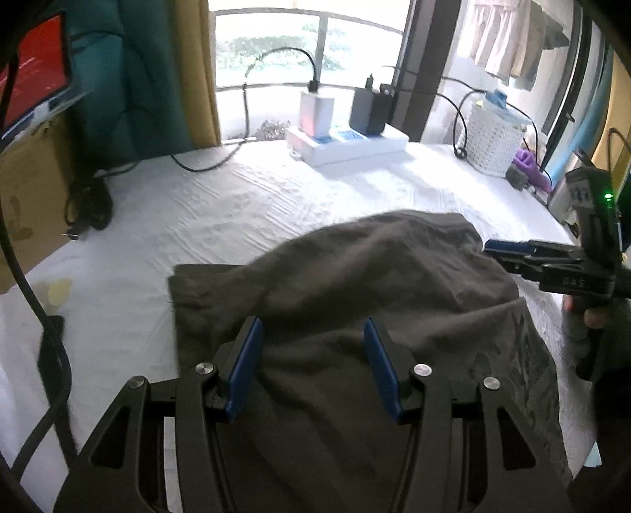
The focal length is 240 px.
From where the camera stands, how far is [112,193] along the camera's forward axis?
21.2 centimetres

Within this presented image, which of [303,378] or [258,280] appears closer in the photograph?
[303,378]

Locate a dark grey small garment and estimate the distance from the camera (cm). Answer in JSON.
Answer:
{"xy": [354, 283], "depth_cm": 15.0}

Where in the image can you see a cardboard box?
[27, 189]

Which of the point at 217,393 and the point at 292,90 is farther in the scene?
the point at 292,90

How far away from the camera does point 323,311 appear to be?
137mm

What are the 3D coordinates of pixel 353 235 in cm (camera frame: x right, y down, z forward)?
(2.9, -1.8, 17.3)

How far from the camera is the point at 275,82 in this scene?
145.6 centimetres

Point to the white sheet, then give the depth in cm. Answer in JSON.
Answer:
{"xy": [236, 205], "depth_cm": 22.0}

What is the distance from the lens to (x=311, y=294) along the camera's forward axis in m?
0.138

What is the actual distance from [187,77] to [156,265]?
213 millimetres

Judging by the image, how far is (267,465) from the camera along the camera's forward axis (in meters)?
0.082

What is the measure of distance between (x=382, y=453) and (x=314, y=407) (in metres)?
0.045

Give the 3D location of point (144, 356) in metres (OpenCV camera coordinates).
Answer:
(-0.110, 0.063, 0.122)

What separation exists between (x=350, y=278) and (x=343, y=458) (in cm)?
10.6

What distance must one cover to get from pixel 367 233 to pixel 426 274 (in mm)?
55

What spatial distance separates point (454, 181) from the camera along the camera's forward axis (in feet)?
1.034

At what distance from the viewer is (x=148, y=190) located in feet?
0.724

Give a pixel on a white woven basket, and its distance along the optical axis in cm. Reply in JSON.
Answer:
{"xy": [488, 137], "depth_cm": 31.0}

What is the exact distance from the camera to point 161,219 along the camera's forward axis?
196 millimetres

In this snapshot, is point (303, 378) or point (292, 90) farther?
point (292, 90)
